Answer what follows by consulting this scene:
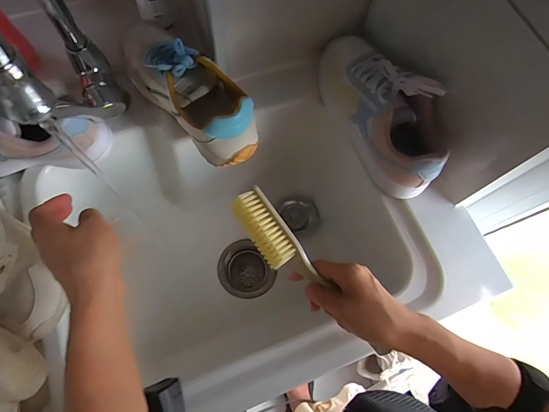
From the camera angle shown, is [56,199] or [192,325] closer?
[56,199]

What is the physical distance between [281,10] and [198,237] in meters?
0.404

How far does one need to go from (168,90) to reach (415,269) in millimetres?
379

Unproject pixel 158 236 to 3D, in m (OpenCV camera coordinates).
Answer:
(-0.204, 0.053, 0.624)

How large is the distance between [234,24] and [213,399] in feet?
1.743

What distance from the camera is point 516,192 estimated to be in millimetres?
631

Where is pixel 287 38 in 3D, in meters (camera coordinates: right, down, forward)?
(0.019, -0.263, 0.559)

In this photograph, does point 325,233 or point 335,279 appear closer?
point 335,279

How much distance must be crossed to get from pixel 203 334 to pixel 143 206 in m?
0.241

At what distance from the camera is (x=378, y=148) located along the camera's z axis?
441 mm

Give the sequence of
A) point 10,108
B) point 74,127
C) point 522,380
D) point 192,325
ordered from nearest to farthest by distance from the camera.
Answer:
point 10,108
point 522,380
point 74,127
point 192,325

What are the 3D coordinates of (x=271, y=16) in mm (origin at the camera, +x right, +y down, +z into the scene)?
(-5, -286, 535)

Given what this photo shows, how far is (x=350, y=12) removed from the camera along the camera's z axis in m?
0.506

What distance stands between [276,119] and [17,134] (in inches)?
15.97

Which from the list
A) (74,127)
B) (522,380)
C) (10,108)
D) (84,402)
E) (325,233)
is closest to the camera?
(10,108)

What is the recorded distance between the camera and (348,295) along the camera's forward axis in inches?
14.04

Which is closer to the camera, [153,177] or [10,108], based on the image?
[10,108]

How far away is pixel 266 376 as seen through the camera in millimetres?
450

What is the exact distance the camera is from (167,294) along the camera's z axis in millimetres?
612

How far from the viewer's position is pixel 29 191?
48.4 centimetres

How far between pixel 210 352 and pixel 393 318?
14.11 inches

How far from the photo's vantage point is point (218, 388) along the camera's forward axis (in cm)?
45.5

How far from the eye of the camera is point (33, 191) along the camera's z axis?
48.6cm
